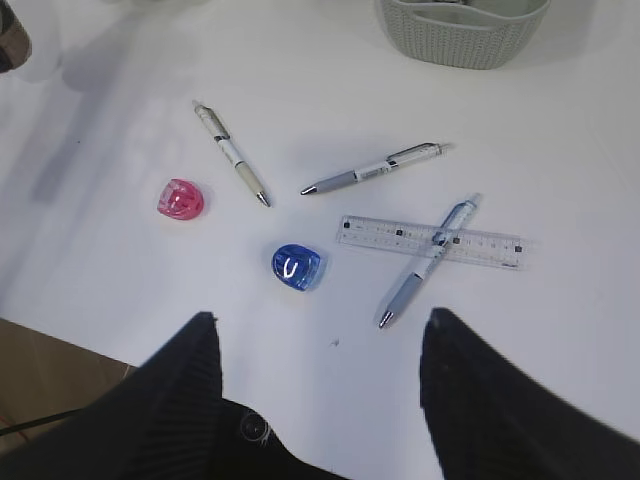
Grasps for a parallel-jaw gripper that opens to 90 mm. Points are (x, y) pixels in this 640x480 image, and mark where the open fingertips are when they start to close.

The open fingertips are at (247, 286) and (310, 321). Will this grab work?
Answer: No

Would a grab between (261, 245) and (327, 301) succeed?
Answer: Yes

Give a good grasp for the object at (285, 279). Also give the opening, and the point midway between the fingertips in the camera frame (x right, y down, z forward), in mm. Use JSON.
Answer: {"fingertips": [[273, 290], [321, 242]], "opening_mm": 62, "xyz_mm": [-22, 41, 448]}

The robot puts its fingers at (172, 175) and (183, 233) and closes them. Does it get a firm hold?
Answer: Yes

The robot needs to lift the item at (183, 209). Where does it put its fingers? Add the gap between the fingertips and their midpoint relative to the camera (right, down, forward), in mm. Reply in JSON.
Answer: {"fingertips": [[162, 227], [203, 180]], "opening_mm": 61, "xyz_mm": [-137, -18, 486]}

